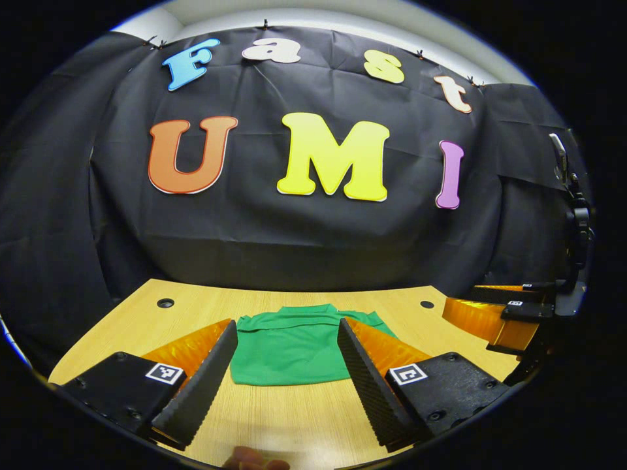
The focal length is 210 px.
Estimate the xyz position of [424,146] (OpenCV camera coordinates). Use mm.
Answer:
(394, -347, 595)

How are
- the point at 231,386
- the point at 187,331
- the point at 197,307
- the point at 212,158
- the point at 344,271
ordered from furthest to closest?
the point at 344,271
the point at 212,158
the point at 197,307
the point at 187,331
the point at 231,386

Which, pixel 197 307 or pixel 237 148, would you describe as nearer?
pixel 197 307

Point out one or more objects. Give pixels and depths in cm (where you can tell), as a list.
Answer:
- tabletop (293, 418)
- green shirt (293, 346): 36.9 cm

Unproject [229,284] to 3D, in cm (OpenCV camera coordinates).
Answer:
(-27.1, 18.3, 62.4)

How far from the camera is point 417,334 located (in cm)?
43.6

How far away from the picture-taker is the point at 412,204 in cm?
62.2

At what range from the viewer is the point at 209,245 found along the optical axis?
1.900 feet

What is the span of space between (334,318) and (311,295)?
0.144 m

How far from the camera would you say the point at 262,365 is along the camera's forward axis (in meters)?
0.297

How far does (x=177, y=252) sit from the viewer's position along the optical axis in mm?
570

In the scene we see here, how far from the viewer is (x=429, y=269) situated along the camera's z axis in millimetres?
723

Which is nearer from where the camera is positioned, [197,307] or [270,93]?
[197,307]

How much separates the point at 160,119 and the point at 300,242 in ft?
2.348

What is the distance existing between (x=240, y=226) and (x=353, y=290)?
44.6cm

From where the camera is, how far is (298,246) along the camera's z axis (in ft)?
2.021

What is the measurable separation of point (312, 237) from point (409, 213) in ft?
1.080

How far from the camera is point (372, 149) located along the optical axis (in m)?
0.597
